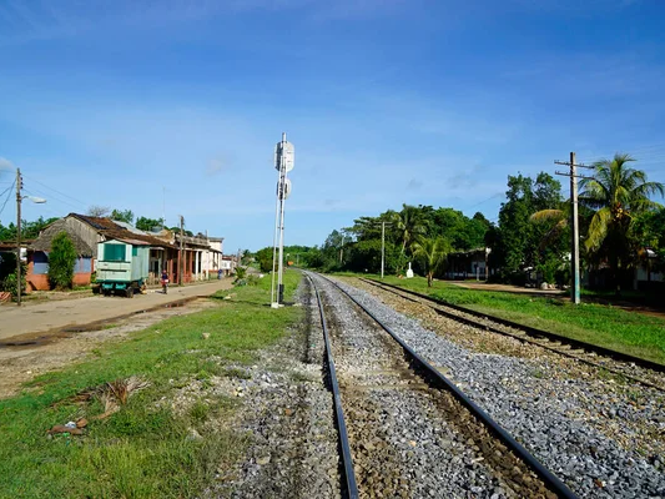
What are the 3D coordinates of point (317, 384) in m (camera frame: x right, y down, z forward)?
(-0.23, 2.04, 7.59)

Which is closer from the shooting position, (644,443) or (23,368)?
(644,443)

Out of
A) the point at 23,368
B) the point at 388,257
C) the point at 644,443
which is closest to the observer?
the point at 644,443

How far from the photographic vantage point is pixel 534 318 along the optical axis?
1674cm

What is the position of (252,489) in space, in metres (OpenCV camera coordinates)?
(-0.65, 1.95, 4.09)

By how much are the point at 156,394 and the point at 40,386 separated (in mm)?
2483

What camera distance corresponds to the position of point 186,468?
4389 millimetres

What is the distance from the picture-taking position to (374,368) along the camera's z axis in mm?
8752

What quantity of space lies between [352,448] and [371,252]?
62494 millimetres

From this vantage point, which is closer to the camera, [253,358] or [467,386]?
[467,386]

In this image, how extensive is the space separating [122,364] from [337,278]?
45.2 m

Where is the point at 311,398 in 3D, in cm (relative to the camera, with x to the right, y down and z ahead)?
(-29, 202, 681)

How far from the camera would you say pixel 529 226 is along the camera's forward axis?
149ft

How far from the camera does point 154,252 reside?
39.1m

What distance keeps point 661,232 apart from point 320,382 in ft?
73.2

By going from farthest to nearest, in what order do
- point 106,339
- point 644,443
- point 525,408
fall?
point 106,339, point 525,408, point 644,443

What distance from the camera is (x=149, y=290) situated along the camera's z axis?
32831mm

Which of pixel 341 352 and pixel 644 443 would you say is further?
pixel 341 352

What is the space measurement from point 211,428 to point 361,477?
1.95 metres

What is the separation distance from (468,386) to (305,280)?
40.9 meters

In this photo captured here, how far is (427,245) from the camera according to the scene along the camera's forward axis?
3590 centimetres

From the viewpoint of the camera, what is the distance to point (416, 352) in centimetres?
1000

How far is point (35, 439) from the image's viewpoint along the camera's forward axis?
16.6 ft
